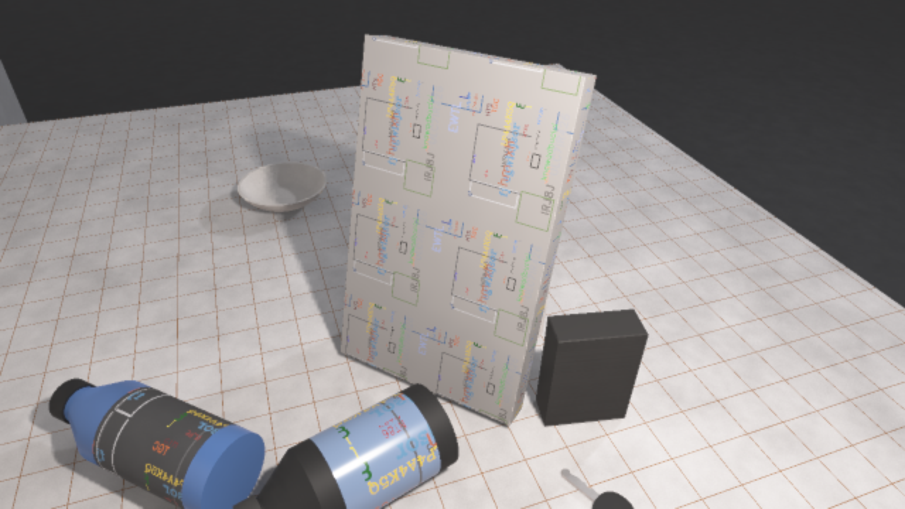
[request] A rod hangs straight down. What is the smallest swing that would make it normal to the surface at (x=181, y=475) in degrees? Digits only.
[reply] 48
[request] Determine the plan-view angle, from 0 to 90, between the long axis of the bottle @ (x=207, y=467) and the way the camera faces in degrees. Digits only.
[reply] 66
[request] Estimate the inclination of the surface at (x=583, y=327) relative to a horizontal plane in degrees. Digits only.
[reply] 0
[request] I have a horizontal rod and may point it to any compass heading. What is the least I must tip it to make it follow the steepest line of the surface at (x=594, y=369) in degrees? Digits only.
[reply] 90
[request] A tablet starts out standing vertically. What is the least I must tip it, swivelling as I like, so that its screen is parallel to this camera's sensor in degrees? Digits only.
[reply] 36
